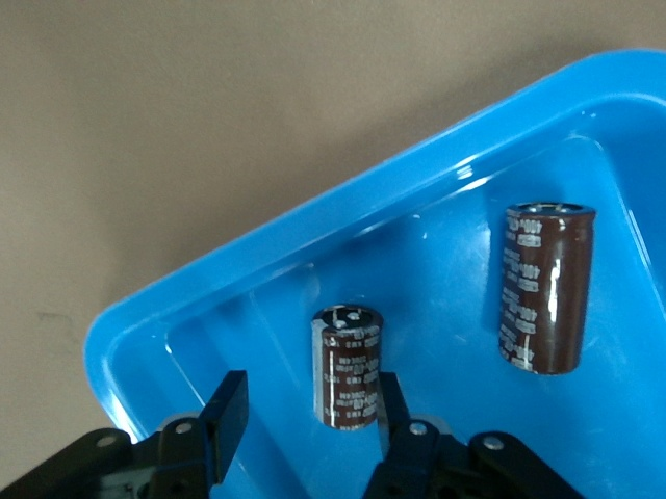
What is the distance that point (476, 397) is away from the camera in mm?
189

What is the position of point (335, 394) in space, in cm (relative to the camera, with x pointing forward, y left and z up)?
(16.4, 0.0, -5.7)

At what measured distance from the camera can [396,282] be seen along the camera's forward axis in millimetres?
179

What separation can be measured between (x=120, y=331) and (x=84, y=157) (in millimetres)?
84

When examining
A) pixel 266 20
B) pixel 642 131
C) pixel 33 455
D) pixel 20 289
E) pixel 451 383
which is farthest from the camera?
pixel 33 455

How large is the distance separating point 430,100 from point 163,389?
18.2 cm

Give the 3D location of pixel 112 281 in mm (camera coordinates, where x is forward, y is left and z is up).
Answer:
(204, 114, -14)

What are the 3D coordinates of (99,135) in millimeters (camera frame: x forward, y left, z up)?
(184, 109, 55)

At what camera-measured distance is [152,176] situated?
0.186m

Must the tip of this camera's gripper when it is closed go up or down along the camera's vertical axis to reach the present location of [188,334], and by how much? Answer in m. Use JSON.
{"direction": "up", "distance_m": 0.022}

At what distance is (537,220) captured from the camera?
0.451 feet

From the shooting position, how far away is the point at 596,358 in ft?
0.577

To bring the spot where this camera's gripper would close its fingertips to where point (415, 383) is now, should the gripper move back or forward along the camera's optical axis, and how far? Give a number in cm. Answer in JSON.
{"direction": "forward", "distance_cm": 2.7}

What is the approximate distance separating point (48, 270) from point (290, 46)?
0.550 feet

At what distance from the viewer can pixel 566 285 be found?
0.140 m

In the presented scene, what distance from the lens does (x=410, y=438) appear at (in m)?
0.111

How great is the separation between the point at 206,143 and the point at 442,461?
15.3 cm

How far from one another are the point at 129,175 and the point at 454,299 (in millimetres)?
159

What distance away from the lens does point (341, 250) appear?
0.586ft

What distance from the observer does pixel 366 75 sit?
161 millimetres

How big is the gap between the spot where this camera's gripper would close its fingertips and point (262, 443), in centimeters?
6.8

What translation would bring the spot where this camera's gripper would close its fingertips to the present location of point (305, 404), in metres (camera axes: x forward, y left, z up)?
(0.039, 0.005, -0.014)

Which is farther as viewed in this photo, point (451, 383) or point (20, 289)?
point (20, 289)

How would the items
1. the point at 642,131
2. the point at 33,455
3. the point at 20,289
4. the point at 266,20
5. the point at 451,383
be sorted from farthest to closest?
the point at 33,455 > the point at 20,289 > the point at 451,383 > the point at 266,20 > the point at 642,131

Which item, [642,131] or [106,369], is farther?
[106,369]

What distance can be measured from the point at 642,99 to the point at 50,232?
25.3cm

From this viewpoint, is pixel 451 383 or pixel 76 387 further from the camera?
pixel 76 387
